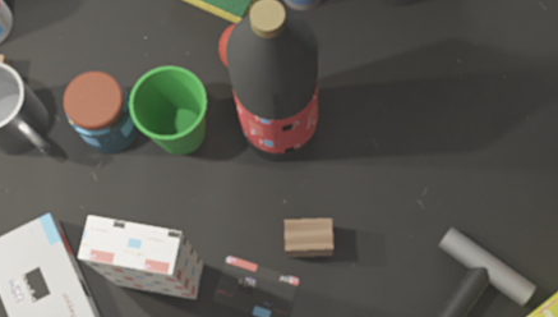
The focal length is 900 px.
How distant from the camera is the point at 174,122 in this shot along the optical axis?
1076 millimetres

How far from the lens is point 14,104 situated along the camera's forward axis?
3.576ft

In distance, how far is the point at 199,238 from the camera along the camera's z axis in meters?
1.039

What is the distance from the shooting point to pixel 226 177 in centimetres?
105.8

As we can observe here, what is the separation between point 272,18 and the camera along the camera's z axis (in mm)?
774

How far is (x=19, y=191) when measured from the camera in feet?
3.488

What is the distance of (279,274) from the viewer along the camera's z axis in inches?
40.29

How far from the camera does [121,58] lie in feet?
3.628

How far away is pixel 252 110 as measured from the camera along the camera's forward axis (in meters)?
0.901

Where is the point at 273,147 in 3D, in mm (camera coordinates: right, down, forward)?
(-6, -12, 1004)

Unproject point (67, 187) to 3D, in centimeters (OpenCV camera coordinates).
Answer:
(-25.1, 3.4, 106.2)
